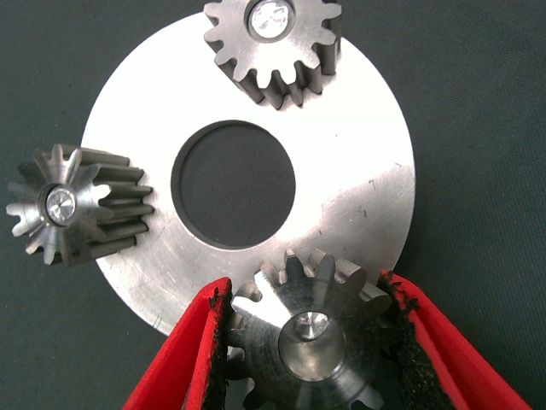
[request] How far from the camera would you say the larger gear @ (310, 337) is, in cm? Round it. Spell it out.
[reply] Eight centimetres
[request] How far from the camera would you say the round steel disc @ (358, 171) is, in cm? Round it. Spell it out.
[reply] Thirteen centimetres
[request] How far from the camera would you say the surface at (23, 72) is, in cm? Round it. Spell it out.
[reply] Fifteen centimetres
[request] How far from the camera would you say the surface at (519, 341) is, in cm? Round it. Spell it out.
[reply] Thirteen centimetres
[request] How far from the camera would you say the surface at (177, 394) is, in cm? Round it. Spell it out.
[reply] Seven centimetres
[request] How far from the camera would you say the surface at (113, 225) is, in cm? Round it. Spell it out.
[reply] Twelve centimetres
